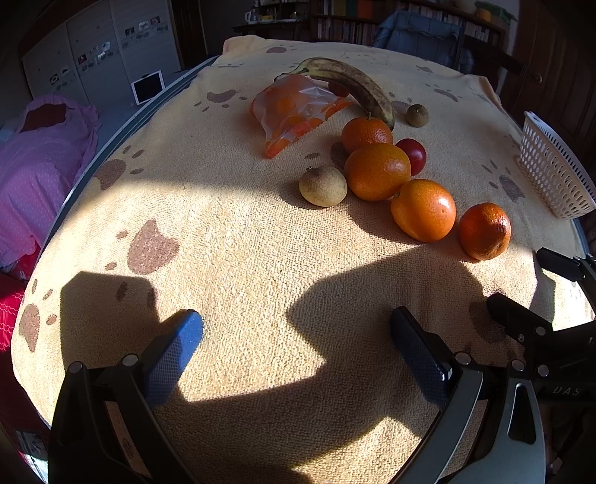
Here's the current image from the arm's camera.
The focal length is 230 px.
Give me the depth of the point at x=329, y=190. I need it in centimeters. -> Estimated at 13.0 centimeters.
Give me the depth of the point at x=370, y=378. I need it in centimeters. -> Estimated at 9.3 centimeters.
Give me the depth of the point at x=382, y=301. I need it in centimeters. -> Estimated at 11.3 centimeters.
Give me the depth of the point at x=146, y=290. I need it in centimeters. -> Estimated at 11.5 centimeters.
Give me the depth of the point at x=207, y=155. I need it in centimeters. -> Estimated at 17.6 centimeters.
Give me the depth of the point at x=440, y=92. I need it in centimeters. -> Estimated at 25.9 centimeters.
